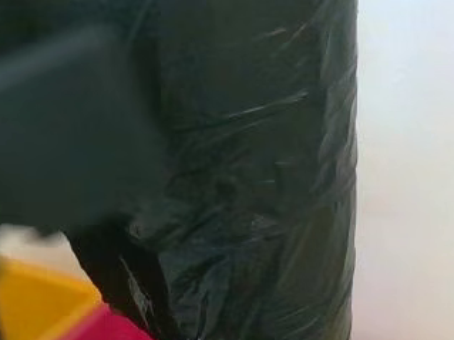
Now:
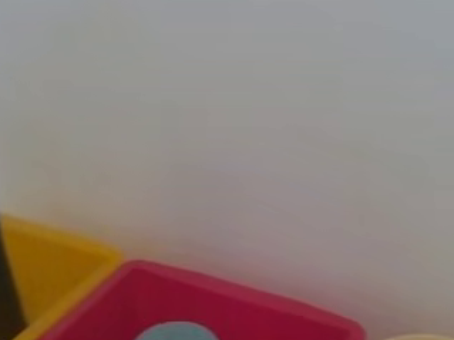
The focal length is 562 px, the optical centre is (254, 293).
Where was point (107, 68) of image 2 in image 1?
hidden
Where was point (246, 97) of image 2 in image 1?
hidden
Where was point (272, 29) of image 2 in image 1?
hidden
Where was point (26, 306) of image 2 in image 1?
out of view
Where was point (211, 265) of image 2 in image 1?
hidden
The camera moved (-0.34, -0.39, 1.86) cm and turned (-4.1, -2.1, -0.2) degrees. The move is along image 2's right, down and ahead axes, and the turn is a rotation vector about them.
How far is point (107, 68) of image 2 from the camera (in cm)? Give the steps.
Match in image 1: hidden, so can't triangulate
Depth by eye ~ 37.5 cm
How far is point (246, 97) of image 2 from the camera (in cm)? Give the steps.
Match in image 1: hidden, so can't triangulate
Depth by eye ~ 34.5 cm
